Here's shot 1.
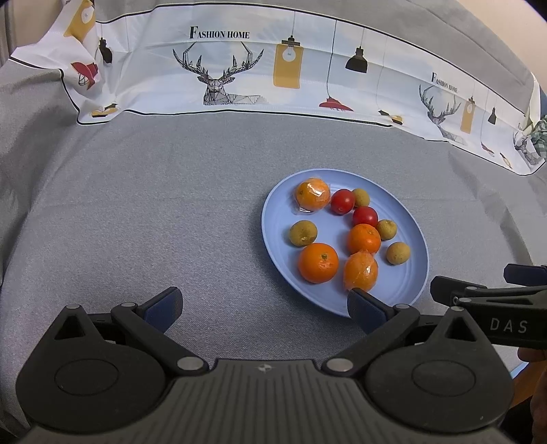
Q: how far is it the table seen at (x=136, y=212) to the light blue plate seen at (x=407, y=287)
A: About 31.2 centimeters
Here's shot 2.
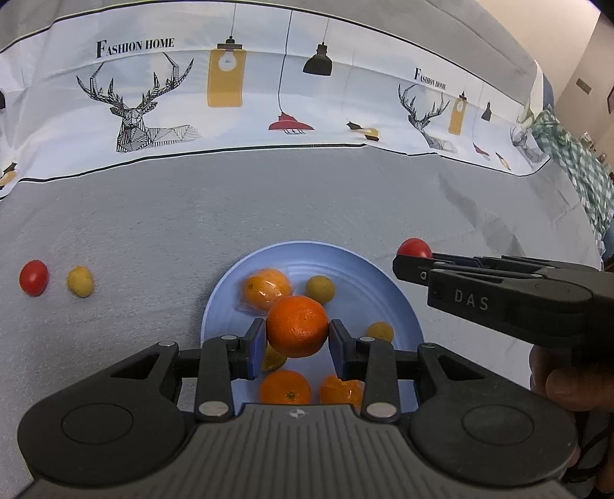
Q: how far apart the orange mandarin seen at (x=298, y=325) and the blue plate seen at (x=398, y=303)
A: About 16.3 centimeters
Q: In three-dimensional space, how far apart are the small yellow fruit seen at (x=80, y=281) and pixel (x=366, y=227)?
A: About 32.0 centimeters
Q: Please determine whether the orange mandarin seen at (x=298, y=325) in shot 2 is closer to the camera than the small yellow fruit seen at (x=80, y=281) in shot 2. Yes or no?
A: Yes
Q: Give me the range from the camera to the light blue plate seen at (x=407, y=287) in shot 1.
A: About 24.4 centimeters
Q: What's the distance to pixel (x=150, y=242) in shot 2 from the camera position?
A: About 25.6 centimeters
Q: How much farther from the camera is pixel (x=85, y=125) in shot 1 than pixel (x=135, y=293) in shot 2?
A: 12.6 centimeters
